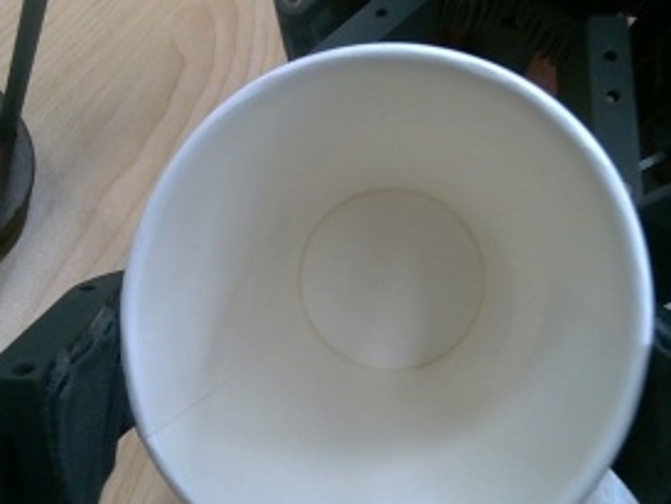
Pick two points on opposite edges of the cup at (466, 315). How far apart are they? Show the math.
Physical size ≈ 7.8 cm
Endpoints: (124, 315), (652, 315)
Apparent size = 652 − 124 = 528 px
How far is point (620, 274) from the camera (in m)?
0.08
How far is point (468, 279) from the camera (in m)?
0.12
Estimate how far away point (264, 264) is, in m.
0.11
